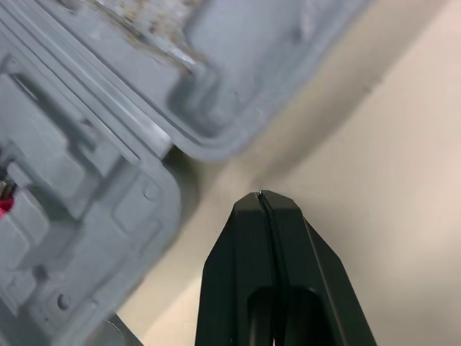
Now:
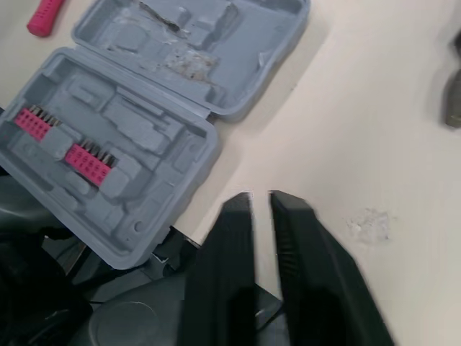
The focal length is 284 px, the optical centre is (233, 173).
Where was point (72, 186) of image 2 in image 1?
out of view
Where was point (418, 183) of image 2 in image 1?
out of view
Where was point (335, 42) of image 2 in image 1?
out of view
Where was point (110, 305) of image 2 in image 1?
hidden
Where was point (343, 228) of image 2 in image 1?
out of view
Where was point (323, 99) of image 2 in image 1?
[436, 136]
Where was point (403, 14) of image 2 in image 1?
out of view
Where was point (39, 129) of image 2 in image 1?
out of view
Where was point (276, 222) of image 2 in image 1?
on the gripper
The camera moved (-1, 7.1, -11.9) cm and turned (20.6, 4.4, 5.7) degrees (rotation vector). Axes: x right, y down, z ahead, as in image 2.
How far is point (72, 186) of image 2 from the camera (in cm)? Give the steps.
Match in image 1: out of view, so can't triangulate
Depth ≈ 22.3 cm
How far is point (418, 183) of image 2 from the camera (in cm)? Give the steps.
Match in image 1: out of view, so can't triangulate
Depth ≈ 18.2 cm
